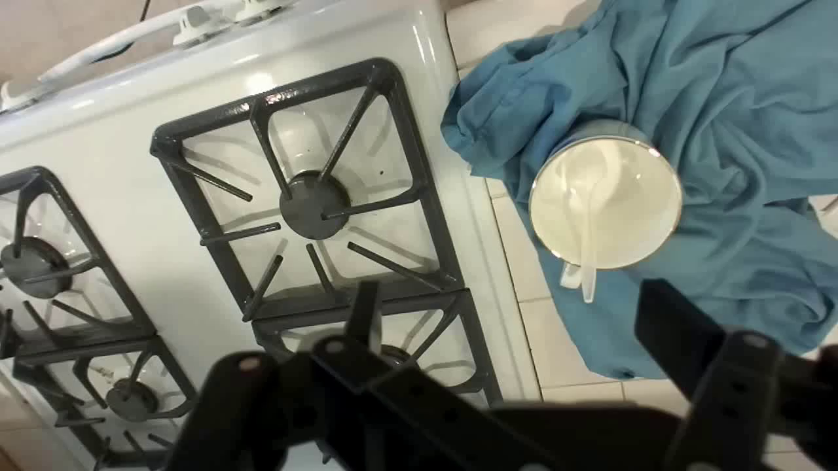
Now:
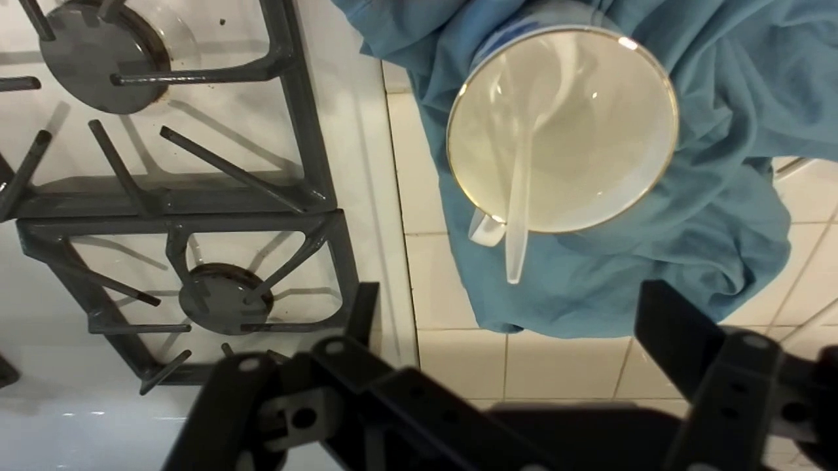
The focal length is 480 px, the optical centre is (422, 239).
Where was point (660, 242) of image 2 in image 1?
[737, 283]
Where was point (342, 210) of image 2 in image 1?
[468, 289]
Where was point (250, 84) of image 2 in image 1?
[400, 208]
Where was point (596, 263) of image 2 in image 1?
hidden
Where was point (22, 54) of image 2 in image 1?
[267, 211]
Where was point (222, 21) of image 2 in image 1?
[381, 172]
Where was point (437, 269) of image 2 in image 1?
[549, 330]
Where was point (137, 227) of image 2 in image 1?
[327, 318]
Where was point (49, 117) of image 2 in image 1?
[275, 249]
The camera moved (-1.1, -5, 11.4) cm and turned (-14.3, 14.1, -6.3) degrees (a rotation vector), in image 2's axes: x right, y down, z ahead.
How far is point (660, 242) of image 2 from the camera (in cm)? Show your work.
Same point in image 1: (737, 283)
Lens distortion: small
With the camera's turn undone = (737, 283) rotated by (14.3, -14.1, 6.3) degrees = (589, 189)
Shift in x = 589 - 660 = -71 px
Pixels from centre = 589 - 422 = 167 px
Depth = (focal length · move right - pixels from centre · move ahead) / shift = (480 · (-1.1) - 167 · 11.4) / (-71) = (-528 - 1903.8) / (-71) = -2431.8 / (-71) = 34.3 cm
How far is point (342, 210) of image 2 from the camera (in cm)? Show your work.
Same point in image 1: (468, 289)
Lens distortion: small
With the camera's turn undone = (468, 289) rotated by (14.3, -14.1, 6.3) degrees = (350, 166)
Shift in y = 166 - 210 = -44 px
Pixels from centre = 166 - 239 = -73 px
Depth = (focal length · move down - pixels from centre · move ahead) / shift = (480 · (-5) - (-73) · 11.4) / (-44) = (-2400 - (-832.2)) / (-44) = -1567.8 / (-44) = 35.6 cm
